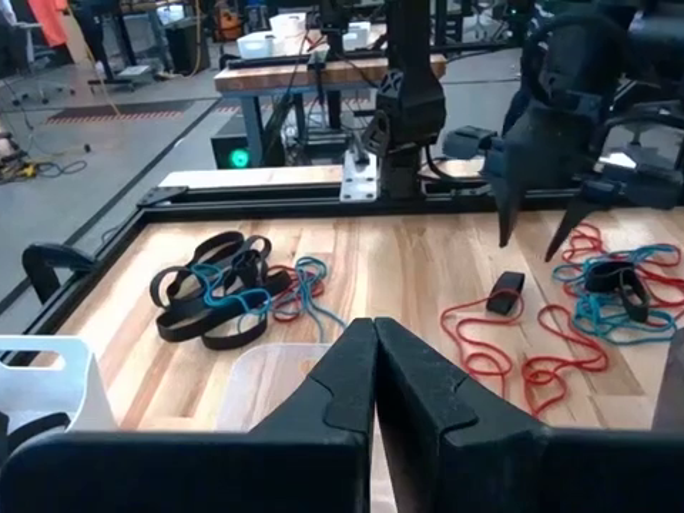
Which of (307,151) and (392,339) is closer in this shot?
(392,339)

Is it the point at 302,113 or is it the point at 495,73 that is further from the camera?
the point at 495,73

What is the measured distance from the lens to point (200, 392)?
0.39m

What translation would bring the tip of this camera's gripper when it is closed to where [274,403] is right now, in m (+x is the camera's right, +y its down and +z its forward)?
(-0.064, 0.100, 0.265)

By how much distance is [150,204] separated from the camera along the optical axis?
2.206ft

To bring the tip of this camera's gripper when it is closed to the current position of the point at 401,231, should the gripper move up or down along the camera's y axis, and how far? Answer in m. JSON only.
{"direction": "up", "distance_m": 0.052}

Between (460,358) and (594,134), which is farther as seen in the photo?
(460,358)

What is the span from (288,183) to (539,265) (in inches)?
14.86

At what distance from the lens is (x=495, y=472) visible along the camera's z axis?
45 millimetres

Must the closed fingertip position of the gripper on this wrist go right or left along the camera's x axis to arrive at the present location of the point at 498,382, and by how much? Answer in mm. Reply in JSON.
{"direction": "right", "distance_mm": 119}

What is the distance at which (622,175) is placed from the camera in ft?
1.14

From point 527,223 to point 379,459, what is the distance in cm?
38.1

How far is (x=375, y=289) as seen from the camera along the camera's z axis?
1.617ft

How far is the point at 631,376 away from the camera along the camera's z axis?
37.0cm

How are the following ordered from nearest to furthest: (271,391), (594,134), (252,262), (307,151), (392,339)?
1. (392,339)
2. (594,134)
3. (271,391)
4. (252,262)
5. (307,151)

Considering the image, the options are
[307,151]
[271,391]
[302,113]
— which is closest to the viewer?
[271,391]

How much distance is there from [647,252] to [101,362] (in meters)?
0.57

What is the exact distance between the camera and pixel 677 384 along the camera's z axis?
0.954 ft

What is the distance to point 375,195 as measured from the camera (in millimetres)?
636

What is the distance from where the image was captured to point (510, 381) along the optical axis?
14.82 inches

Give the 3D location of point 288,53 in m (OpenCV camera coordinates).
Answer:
(-0.195, -0.738, 1.678)

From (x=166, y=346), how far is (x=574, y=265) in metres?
0.43

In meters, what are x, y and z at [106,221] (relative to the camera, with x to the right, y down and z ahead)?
(-1.359, -0.201, 2.628)

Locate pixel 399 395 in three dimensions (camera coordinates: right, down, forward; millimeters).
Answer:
(10, 24, 79)

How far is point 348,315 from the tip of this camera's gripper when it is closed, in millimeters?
355

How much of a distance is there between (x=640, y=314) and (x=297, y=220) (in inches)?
16.17

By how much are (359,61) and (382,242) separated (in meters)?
1.18
